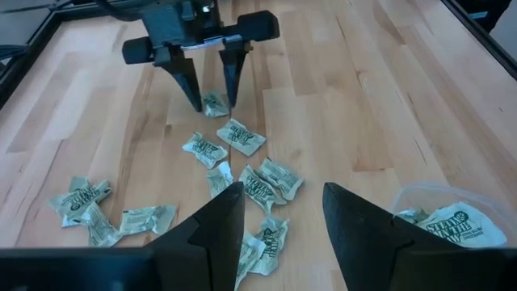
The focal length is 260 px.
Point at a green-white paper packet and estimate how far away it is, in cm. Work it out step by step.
Location: (246, 141)
Edge pixels: (234, 147), (246, 127)
Apparent size = √((246 − 234)² + (147 − 127)²) = 23 px
Physical size ≈ 2.8 cm
Depth = focal length × physical size ÷ apparent size = 260 × 2.8 ÷ 23 = 31.7 cm
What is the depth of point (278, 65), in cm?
38.8
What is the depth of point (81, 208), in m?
0.271
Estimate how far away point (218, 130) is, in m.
0.323
